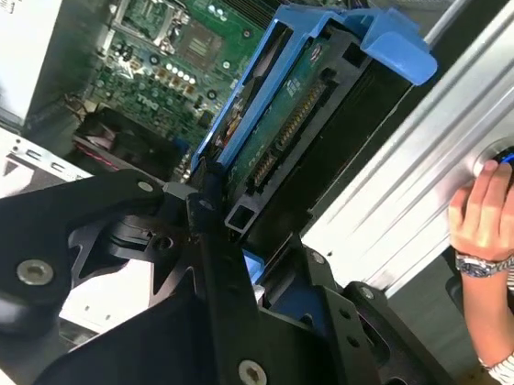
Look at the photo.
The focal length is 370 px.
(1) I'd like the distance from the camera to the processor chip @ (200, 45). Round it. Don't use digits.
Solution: thirty-nine centimetres
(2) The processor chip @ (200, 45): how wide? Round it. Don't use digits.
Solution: four centimetres
